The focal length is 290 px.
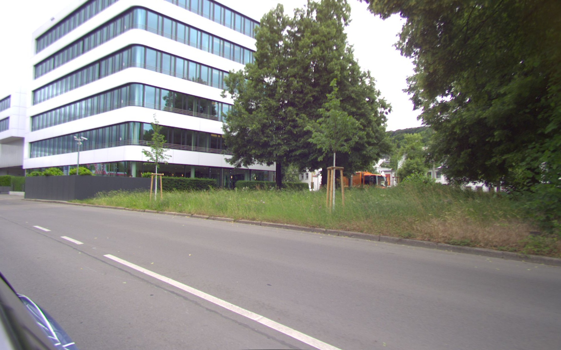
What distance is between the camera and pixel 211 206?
12.6 m

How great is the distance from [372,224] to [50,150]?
141 feet

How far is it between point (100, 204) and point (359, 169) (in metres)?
22.6

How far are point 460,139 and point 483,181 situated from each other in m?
5.01

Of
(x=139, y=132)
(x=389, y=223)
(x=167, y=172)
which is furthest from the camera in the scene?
(x=167, y=172)

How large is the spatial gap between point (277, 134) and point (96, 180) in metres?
13.8

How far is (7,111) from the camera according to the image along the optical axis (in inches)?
1841

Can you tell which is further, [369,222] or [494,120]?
[494,120]

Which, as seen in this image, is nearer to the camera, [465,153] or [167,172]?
[465,153]

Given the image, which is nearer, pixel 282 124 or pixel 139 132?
pixel 282 124

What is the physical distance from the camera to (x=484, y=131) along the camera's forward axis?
44.7 ft

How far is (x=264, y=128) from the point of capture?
70.6 feet

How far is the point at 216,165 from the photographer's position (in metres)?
31.7

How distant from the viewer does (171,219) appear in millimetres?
11690

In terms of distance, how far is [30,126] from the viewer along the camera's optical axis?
40729mm

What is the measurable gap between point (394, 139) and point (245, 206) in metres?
16.0

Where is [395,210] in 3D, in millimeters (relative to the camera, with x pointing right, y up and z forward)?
(3288, -978, 8047)

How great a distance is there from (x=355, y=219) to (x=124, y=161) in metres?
24.7

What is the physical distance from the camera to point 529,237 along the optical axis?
19.4 ft

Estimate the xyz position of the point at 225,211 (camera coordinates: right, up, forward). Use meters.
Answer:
(-2.01, -1.45, 11.63)

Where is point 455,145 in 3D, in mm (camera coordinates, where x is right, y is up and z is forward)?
(9442, 1487, 15343)

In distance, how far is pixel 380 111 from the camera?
2433cm

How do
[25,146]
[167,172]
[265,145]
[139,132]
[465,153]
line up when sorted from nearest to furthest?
[465,153] < [265,145] < [139,132] < [167,172] < [25,146]
